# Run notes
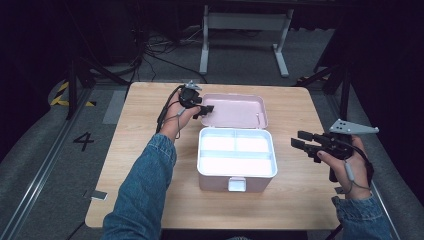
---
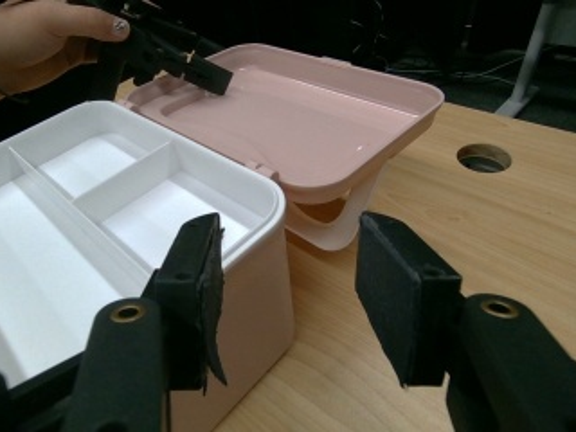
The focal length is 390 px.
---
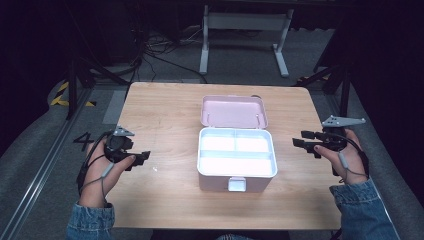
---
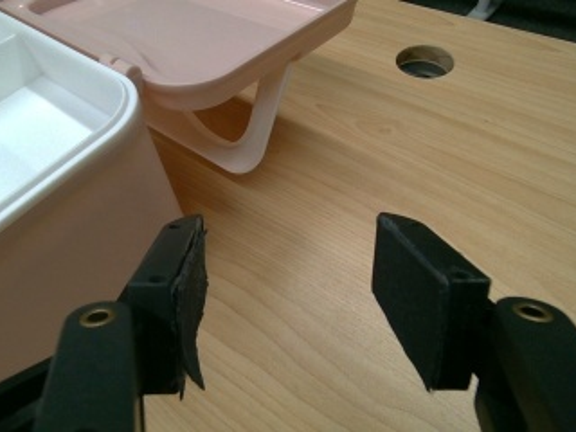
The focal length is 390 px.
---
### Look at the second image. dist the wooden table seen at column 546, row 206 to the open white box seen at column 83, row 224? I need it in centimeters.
Going straight from the wooden table seen at column 546, row 206 to the open white box seen at column 83, row 224 covers 36.8 centimeters.

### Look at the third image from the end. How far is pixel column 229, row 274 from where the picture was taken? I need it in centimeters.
The camera is separated from pixel column 229, row 274 by 17.3 centimeters.

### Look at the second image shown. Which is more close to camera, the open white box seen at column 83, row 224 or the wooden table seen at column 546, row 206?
Measured from the camera, the closer of the open white box seen at column 83, row 224 and the wooden table seen at column 546, row 206 is the open white box.

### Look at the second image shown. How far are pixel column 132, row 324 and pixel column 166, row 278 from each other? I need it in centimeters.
The distance from pixel column 132, row 324 to pixel column 166, row 278 is 1.1 centimeters.

